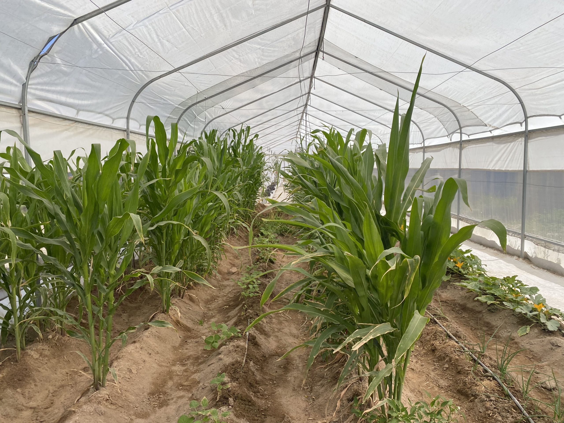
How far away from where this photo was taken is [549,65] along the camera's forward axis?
3.02 meters

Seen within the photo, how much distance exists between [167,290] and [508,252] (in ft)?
13.2

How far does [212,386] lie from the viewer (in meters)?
1.43

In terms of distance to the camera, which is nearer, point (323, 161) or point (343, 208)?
point (323, 161)

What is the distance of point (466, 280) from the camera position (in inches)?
112

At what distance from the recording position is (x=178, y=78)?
4234 mm

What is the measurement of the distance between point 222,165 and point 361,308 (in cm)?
176

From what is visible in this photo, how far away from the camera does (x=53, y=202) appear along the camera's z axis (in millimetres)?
1232

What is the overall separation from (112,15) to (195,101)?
2659mm

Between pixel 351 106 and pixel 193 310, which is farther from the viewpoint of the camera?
pixel 351 106

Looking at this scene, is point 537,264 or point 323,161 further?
point 537,264

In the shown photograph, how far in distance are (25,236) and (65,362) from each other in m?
0.72

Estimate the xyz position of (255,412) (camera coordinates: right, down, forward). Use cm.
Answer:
(-9, 71, 134)

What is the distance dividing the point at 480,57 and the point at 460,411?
3244mm

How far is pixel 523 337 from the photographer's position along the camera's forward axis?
6.72 feet

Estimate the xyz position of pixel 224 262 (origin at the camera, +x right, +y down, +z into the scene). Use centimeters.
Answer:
(-51, 45, 336)

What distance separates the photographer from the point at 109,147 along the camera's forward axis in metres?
3.50

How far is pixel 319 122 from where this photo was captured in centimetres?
1135

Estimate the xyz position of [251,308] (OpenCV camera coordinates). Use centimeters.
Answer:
(-18, 56, 219)

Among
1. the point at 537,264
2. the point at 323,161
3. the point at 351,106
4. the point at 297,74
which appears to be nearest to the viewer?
the point at 323,161

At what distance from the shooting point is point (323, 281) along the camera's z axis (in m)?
1.15

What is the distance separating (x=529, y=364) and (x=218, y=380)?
1.48 metres

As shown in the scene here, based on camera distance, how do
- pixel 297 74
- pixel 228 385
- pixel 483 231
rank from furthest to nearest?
1. pixel 297 74
2. pixel 483 231
3. pixel 228 385
